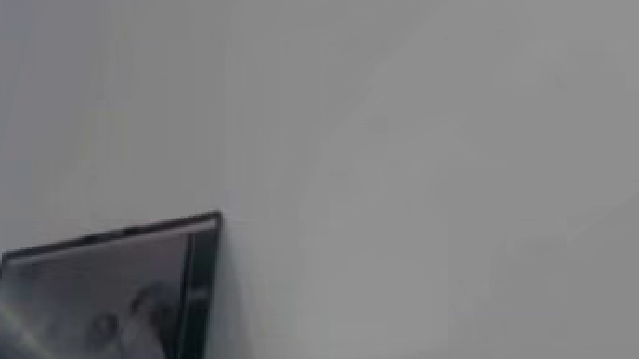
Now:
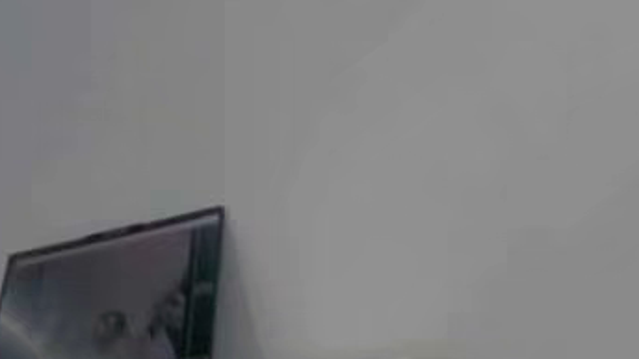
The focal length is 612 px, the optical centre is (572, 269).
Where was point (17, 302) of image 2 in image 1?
[9, 301]
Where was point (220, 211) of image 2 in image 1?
[217, 216]
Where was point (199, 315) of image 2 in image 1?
[193, 321]
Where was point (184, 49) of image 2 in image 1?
[188, 52]
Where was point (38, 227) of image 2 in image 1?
[33, 226]
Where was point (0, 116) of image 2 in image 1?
[1, 112]
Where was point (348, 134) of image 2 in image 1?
[350, 144]
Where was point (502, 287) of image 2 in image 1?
[500, 303]
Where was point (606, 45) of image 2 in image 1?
[613, 63]
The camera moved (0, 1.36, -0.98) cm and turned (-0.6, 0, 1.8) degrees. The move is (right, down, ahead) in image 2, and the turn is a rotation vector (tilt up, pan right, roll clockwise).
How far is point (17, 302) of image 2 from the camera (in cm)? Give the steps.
Same point in image 1: (9, 301)
Lens distortion: too large to triangulate
Depth ≈ 81.5 cm
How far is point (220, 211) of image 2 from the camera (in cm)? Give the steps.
Same point in image 1: (217, 216)
Lens distortion: small
Corrected for the turn = (217, 216) rotated by (0.6, 0, -1.8) degrees = (215, 221)
Shift in y = 221 − 211 = 10 px
Pixels from centre = 221 − 269 = -48 px
Depth = (focal length × move down − pixels from centre × move ahead) ÷ shift = (612 × 1.36 − (-48) × (-0.98)) ÷ 10 = (832.32 − 47.04) ÷ 10 = 785.28 ÷ 10 = 78.5 cm
